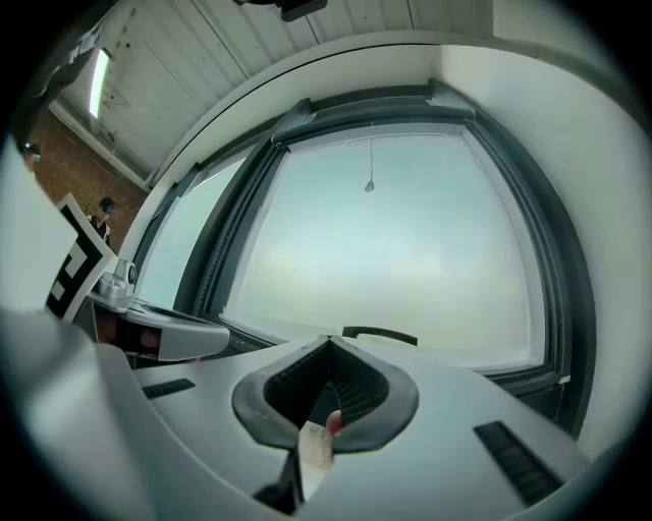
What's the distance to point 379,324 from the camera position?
268 mm
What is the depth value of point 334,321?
295 mm
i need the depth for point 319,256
366 mm
